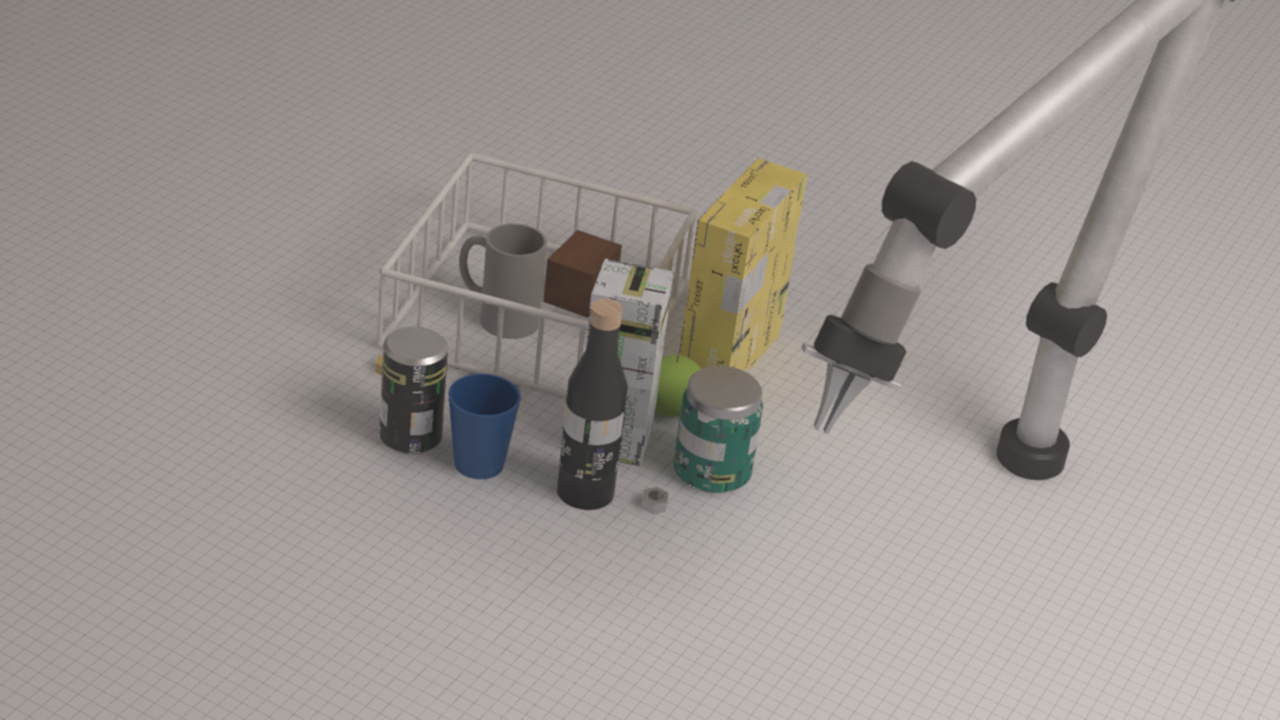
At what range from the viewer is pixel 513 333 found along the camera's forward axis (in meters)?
2.544

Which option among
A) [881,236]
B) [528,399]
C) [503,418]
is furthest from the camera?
[881,236]

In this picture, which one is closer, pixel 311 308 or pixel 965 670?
pixel 965 670

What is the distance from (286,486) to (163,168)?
62.8 cm

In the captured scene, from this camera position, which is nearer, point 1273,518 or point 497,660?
point 497,660

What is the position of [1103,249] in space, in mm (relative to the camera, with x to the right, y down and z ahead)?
(469, -112, 2304)

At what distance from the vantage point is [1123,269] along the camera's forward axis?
280.4 centimetres

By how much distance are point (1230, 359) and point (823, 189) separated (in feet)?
1.814

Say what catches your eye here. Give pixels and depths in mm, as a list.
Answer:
- can (413, 390): 2309 mm
- mug (509, 276): 2500 mm

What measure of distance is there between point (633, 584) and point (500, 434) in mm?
210

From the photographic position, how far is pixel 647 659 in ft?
7.047

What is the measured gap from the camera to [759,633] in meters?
2.194

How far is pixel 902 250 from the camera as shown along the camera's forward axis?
1999 mm

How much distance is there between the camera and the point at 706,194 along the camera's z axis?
9.338 ft

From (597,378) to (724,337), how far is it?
0.259 metres

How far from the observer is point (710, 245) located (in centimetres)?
239.7

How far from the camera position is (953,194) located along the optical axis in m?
1.975

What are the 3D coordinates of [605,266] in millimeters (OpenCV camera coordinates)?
(-35, -95, 2314)
